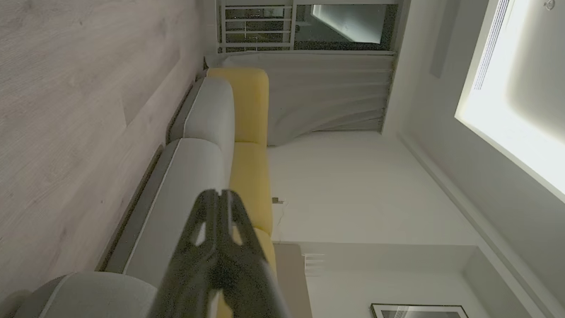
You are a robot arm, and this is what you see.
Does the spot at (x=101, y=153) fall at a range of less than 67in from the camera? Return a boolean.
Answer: true
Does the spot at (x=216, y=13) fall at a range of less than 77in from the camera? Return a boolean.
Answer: false
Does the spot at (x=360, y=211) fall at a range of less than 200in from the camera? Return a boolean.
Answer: true
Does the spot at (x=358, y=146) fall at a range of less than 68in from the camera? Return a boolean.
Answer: false
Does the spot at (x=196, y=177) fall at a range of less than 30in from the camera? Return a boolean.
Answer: false
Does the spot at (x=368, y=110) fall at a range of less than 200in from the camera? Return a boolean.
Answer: true
